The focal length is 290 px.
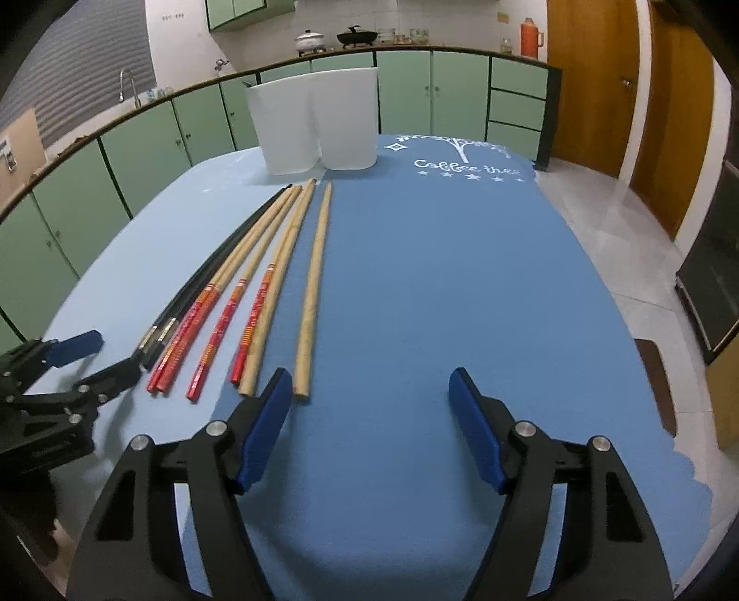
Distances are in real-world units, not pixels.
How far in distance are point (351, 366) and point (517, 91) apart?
1.944 m

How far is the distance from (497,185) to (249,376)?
290 millimetres

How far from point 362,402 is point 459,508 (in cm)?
6.6

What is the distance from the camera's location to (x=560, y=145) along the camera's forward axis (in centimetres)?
172.4

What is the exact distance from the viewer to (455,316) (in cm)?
15.4

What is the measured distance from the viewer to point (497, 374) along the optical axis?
128mm

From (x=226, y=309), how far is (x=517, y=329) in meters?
0.176

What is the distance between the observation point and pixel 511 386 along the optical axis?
0.122 m

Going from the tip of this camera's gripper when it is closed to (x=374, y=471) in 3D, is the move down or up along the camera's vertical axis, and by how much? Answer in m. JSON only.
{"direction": "down", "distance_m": 0.033}

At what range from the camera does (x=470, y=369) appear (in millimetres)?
132

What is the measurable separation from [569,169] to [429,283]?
2.346 m

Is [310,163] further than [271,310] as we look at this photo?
Yes

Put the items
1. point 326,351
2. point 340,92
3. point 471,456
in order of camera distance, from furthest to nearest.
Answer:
point 340,92, point 326,351, point 471,456

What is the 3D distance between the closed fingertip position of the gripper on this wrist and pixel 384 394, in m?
0.009

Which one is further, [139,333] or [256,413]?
[139,333]

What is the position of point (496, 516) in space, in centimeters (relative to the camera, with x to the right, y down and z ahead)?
(5.2, 8.7, 8.2)

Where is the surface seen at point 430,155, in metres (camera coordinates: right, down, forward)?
(0.079, -0.192, 0.329)

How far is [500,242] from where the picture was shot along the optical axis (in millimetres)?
198

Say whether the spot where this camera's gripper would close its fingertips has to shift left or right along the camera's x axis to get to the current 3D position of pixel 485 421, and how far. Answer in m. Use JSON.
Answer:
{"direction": "right", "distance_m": 0.034}

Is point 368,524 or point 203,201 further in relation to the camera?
point 203,201

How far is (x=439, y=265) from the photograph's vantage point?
0.603ft

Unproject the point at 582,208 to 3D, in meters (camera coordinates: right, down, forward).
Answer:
(1.219, -0.537, 1.222)

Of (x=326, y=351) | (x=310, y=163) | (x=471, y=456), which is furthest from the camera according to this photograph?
(x=310, y=163)

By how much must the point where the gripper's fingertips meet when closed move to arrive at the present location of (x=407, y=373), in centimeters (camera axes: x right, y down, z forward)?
(1.7, -0.2, 0.4)

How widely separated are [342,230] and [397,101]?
184.7cm

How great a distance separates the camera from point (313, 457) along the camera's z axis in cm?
10.7

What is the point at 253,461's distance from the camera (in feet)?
0.214
